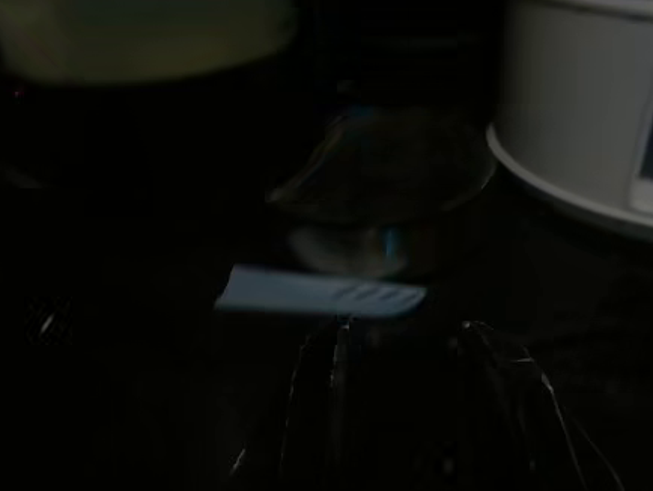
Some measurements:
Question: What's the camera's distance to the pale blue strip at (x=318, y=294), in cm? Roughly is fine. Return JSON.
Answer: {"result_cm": 28}

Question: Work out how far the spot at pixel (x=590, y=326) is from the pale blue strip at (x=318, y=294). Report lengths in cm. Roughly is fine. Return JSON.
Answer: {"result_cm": 12}

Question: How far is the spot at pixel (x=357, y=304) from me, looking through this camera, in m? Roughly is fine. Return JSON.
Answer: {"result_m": 0.27}

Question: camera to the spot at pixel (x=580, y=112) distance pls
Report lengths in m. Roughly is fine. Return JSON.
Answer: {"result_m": 0.29}

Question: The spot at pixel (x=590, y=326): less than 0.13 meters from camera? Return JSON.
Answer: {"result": false}

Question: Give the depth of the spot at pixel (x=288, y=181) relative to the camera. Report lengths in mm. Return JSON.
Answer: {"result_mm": 317}

